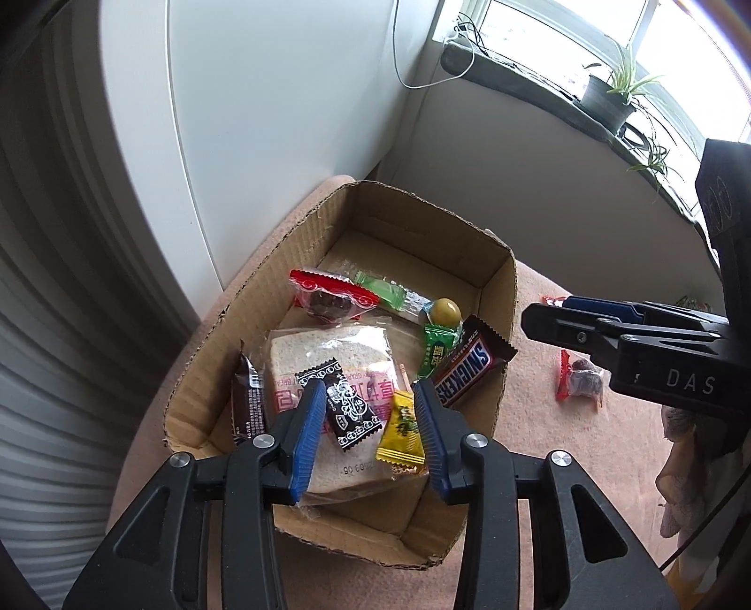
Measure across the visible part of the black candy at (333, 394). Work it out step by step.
Actual span ≈ 5.0 cm
Opposite edges: (315, 366), (364, 439)
Span in the image = √((364 - 315)² + (439 - 366)²) = 88 px
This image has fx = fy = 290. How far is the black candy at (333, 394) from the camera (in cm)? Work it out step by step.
Depth = focal length × actual span / span in the image = 290 × 5.0 / 88 = 16.5 cm
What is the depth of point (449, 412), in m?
0.093
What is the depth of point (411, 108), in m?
0.567
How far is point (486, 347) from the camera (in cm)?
17.7
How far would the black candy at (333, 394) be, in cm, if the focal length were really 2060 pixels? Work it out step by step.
Depth = focal length × actual span / span in the image = 2060 × 5.0 / 88 = 117.0 cm
